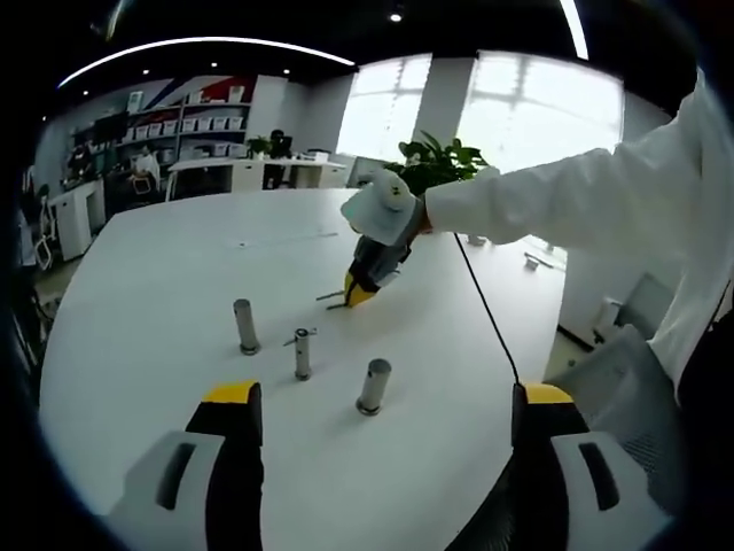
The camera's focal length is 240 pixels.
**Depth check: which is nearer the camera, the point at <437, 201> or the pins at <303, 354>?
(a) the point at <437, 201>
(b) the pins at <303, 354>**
(b) the pins at <303, 354>

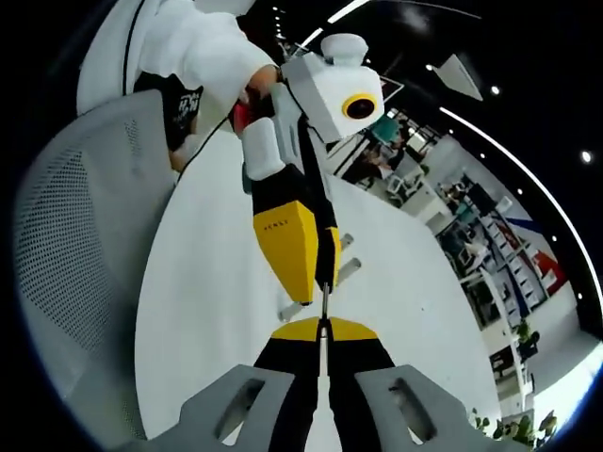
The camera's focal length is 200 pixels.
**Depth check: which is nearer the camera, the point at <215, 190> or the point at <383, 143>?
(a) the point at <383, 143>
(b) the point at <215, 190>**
(b) the point at <215, 190>

